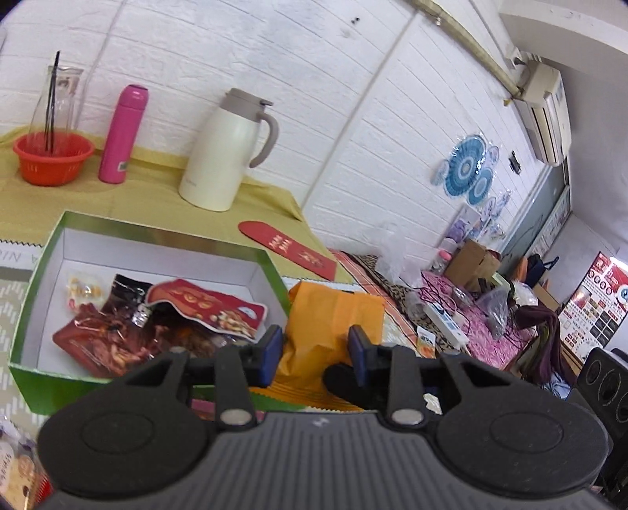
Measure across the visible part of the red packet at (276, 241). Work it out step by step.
True size ≈ 23.1 cm
Edges: (241, 222), (334, 273)
Size in pixels = √((334 − 241)² + (273 − 222)²) = 106 px
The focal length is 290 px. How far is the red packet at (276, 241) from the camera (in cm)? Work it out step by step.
Distance = focal length × true size / size in pixels = 290 × 23.1 / 106 = 63.2 cm
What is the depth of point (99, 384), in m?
0.133
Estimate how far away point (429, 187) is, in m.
1.118
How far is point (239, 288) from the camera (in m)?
0.409
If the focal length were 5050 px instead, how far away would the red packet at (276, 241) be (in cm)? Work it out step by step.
Distance = focal length × true size / size in pixels = 5050 × 23.1 / 106 = 1100.5 cm
